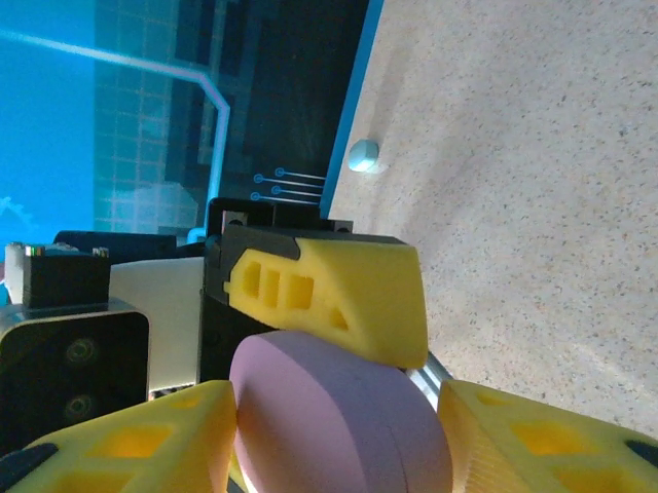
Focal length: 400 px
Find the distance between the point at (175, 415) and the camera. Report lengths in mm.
72mm
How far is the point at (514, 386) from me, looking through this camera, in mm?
371mm
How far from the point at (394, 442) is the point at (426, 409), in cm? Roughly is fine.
1cm
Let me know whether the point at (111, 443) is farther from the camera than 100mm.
No
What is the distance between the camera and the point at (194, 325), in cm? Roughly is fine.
16cm
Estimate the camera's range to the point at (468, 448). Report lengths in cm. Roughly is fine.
7cm
